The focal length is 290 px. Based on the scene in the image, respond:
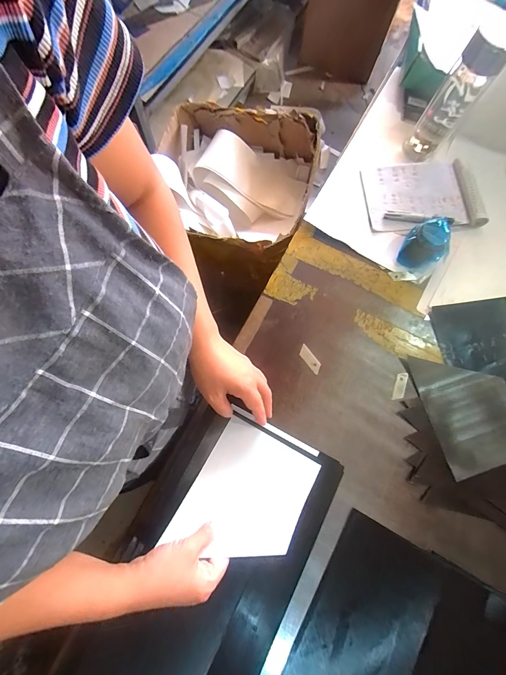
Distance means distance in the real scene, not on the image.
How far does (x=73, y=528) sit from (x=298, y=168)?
3.965 ft

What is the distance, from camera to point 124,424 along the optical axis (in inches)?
7.84

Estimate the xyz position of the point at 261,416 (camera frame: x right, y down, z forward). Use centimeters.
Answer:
(1.1, 10.9, 40.5)

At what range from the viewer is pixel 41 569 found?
182 millimetres

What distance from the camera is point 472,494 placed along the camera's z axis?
0.428m

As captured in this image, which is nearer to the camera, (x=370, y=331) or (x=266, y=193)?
(x=370, y=331)

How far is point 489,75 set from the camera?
0.446 m

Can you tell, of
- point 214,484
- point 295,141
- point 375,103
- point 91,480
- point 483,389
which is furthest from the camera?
point 295,141

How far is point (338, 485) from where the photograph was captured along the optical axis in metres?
0.425

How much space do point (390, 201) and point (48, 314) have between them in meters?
0.603

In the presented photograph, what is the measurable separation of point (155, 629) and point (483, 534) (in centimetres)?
89.6

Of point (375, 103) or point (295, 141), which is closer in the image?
point (375, 103)

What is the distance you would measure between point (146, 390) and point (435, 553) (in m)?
0.463

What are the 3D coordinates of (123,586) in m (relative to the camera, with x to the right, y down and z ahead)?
(-0.128, 0.246, 0.291)

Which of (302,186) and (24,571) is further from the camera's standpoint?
(302,186)

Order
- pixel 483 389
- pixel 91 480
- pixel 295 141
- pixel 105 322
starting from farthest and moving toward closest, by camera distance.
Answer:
pixel 295 141 > pixel 483 389 > pixel 91 480 > pixel 105 322

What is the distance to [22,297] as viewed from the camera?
13.9 cm

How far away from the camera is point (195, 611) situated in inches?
33.19

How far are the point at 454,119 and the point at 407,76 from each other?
165 mm

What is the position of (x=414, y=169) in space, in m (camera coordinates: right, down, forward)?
(0.317, -0.331, 0.579)

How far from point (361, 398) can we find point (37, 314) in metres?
0.434

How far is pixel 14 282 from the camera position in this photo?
135mm

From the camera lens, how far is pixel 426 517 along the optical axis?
0.420 meters
